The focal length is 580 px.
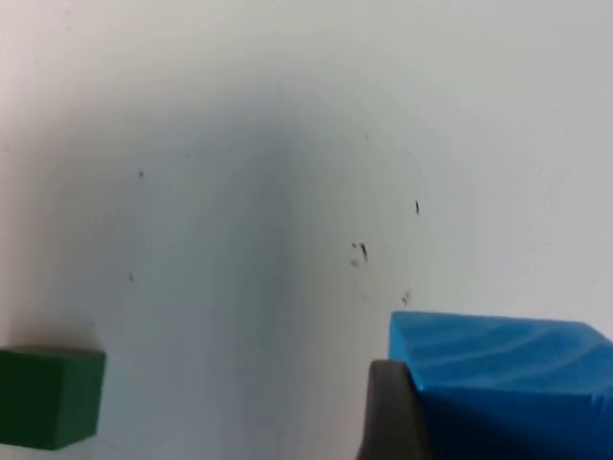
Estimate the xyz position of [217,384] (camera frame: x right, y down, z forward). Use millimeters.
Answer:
(-53, 83, 353)

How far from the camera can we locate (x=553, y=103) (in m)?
0.353

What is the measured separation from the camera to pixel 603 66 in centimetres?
35.2

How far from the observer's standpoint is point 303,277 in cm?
35.5

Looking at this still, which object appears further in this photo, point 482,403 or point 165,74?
point 165,74

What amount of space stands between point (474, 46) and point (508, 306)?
159 millimetres

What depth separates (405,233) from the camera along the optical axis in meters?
0.353

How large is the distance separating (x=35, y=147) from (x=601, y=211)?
0.350m

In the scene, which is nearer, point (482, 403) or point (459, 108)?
point (482, 403)

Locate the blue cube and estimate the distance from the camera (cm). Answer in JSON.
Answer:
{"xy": [507, 382], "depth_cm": 11.1}

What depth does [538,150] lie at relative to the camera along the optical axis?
1.151 ft

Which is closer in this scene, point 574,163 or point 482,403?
point 482,403

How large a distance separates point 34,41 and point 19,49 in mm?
11

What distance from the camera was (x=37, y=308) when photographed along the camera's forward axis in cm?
36.7

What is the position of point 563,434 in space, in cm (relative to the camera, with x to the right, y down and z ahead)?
(4.7, 3.4, 10.7)

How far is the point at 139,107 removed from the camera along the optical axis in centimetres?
37.6

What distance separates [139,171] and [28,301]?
107mm

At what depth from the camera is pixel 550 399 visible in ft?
0.352
